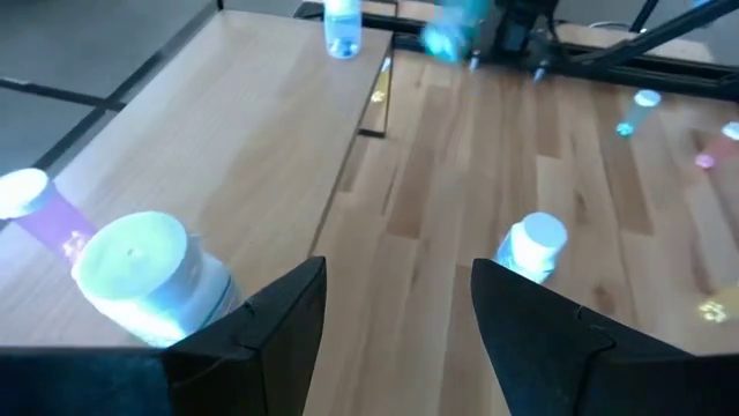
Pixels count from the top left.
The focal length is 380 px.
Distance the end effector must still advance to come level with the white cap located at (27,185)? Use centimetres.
8
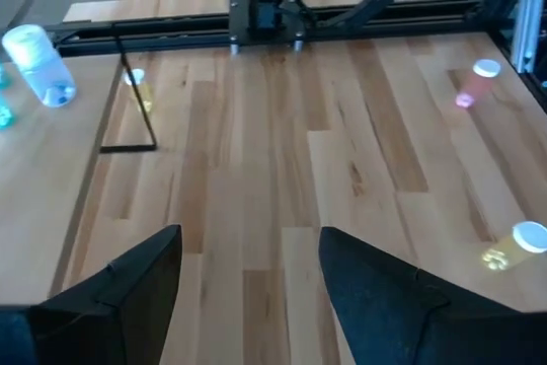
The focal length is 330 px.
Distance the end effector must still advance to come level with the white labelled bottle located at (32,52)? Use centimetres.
18
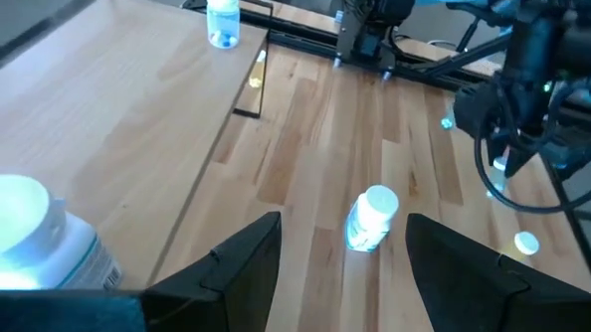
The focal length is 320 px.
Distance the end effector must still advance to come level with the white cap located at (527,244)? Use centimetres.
24
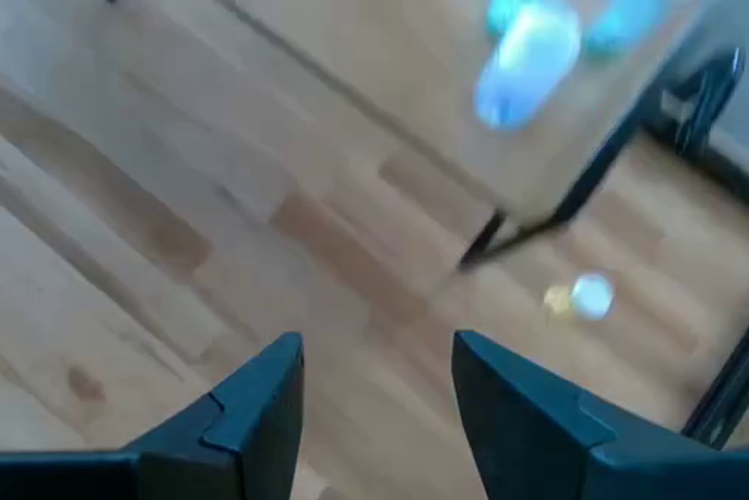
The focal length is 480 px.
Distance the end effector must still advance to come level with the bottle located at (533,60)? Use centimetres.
13
